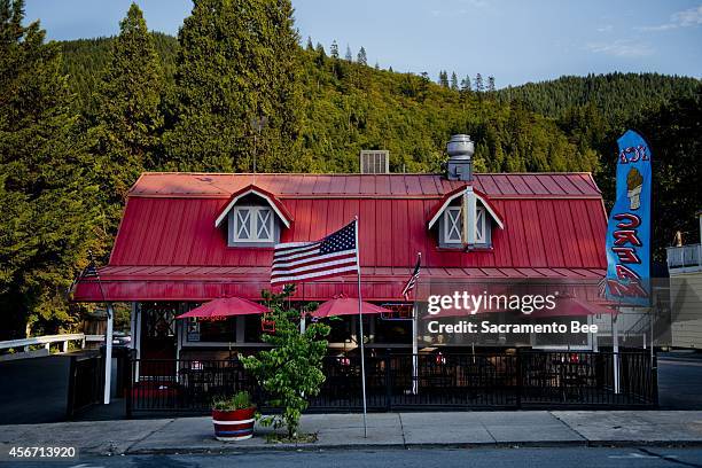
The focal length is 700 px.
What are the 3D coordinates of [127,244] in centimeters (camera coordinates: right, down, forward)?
(-689, 34, 2152)

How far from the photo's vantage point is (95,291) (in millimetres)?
18594

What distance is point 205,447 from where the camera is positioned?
1246 cm

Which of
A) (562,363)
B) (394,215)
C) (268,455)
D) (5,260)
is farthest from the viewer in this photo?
(5,260)

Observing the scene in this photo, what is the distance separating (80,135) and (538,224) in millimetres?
26364

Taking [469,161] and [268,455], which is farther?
[469,161]

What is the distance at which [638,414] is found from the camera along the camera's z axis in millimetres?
14992

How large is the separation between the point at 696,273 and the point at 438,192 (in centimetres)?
1976

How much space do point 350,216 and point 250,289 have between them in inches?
196

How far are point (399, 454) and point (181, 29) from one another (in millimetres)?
41170

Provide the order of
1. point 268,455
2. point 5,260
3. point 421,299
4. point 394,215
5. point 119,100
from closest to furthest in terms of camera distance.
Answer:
point 268,455 → point 421,299 → point 394,215 → point 5,260 → point 119,100

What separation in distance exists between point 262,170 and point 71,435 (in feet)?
106

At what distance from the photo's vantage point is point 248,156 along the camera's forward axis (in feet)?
145

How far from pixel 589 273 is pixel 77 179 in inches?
1042

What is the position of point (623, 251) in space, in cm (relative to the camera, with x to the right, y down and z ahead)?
(611, 40, 1562)

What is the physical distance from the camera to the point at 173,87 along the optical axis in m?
45.8

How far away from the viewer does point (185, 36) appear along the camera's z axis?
46719 mm

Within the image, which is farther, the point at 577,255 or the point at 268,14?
the point at 268,14

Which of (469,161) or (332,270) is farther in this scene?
(469,161)

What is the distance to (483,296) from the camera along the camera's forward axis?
19.3 metres

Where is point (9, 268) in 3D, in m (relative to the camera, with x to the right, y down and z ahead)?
(-15.49, 1.59, 31.61)

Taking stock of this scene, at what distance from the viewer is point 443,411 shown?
52.3ft

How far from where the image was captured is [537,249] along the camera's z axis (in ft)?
70.2
